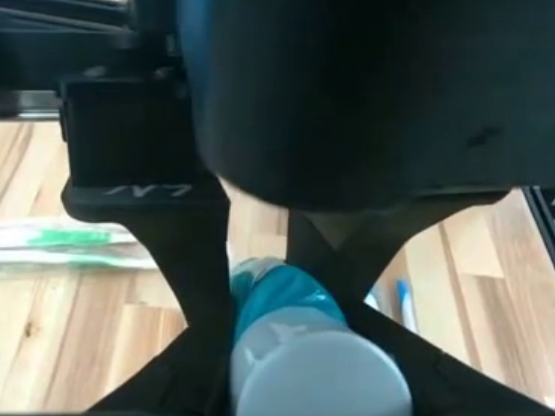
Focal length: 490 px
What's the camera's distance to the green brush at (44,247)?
346 mm
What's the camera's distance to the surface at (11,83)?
86 mm
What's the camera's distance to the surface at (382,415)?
62 mm
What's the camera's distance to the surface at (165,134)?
85 mm
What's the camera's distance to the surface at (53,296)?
330 mm
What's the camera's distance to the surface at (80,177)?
84 mm
